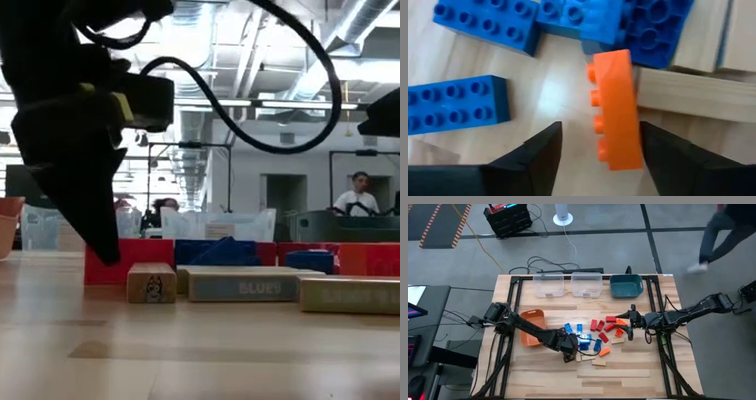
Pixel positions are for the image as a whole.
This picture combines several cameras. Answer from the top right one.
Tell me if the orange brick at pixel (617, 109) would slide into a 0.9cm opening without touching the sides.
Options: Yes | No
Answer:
No
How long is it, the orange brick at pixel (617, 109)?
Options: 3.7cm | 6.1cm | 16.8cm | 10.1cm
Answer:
6.1cm
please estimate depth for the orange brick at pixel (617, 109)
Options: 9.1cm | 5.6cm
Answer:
9.1cm
